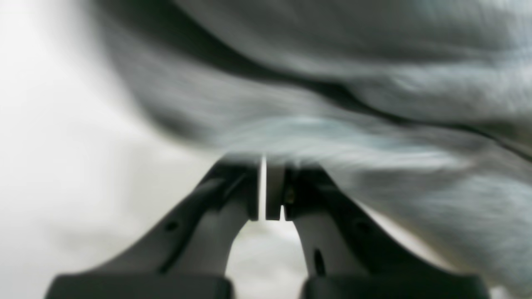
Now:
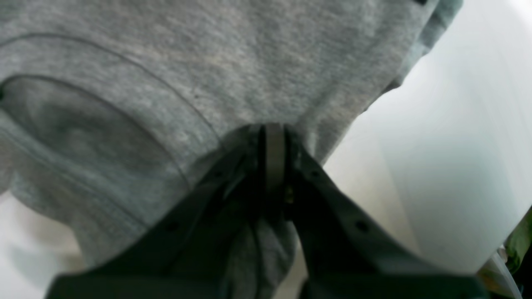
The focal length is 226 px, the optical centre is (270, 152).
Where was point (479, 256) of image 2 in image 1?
out of view
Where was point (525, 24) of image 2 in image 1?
out of view
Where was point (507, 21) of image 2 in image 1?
out of view
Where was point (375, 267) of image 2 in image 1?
on the gripper
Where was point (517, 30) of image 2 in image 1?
out of view
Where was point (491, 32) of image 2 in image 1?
out of view
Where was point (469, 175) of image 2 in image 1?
out of view
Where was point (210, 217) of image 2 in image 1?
on the gripper
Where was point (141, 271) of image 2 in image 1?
on the gripper
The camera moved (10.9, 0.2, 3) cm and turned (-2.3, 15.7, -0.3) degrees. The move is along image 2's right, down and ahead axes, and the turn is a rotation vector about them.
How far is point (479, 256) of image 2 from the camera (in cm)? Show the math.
In image 1: out of view, so can't triangulate
Estimated depth ≈ 13.7 cm
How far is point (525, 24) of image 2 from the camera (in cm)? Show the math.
In image 1: out of view, so can't triangulate
Estimated depth ≈ 13.9 cm
